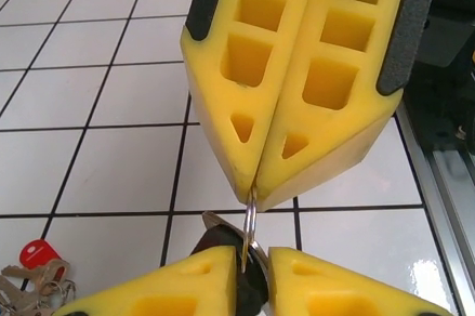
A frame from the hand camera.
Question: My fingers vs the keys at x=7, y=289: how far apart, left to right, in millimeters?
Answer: left by 173 millimetres

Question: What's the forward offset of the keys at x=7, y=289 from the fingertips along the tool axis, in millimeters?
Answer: 145 millimetres

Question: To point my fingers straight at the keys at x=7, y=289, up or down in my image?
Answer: down

